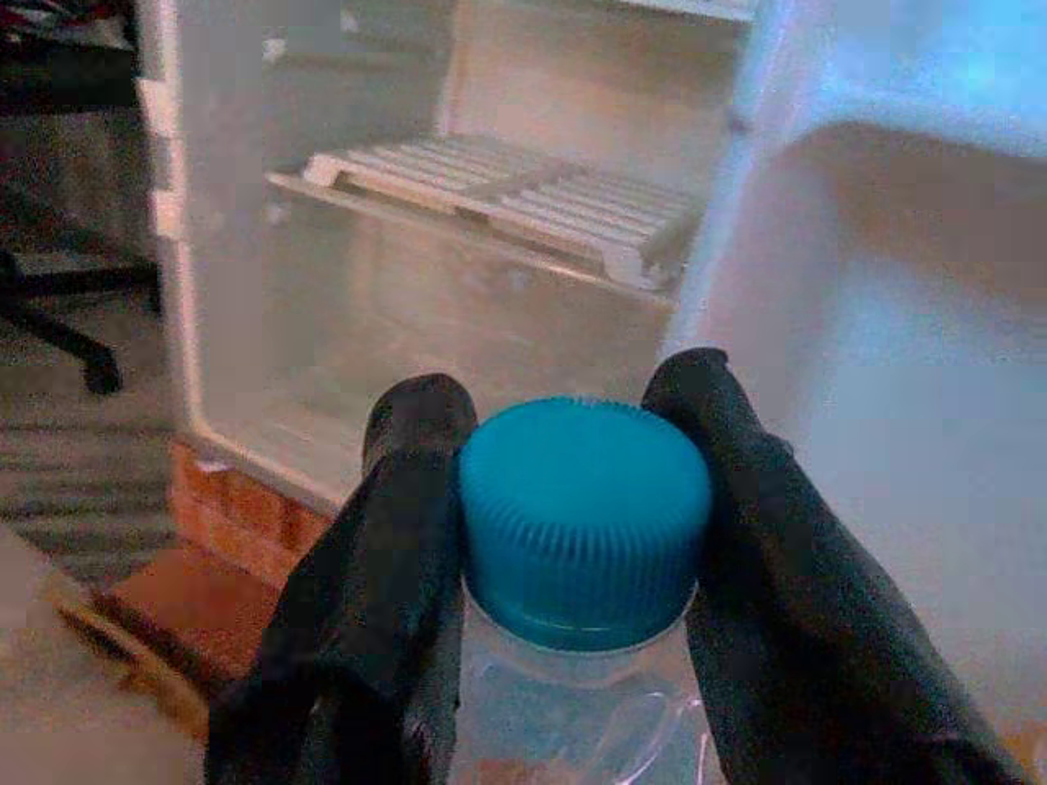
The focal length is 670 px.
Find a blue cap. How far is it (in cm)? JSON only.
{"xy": [586, 494], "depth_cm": 7.0}
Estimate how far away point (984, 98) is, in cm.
15.7
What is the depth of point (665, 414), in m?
0.093
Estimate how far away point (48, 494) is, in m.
0.826
